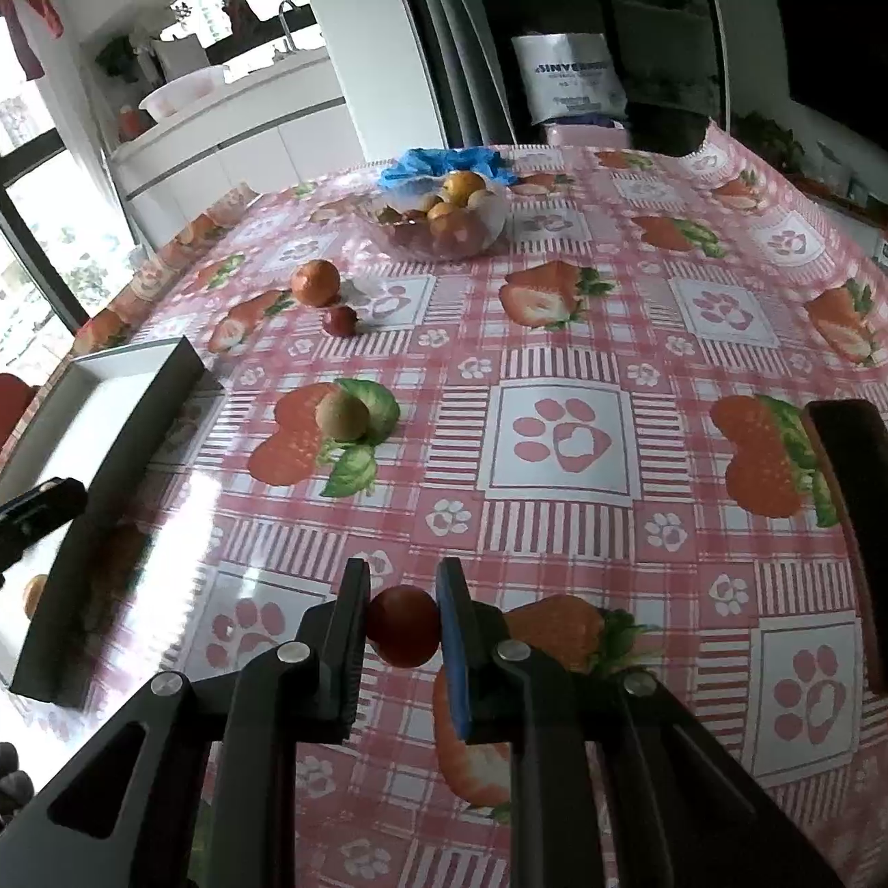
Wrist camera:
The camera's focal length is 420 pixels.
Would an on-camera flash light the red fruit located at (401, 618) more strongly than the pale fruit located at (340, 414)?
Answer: yes
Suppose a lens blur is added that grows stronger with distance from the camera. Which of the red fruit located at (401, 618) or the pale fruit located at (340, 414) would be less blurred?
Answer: the red fruit
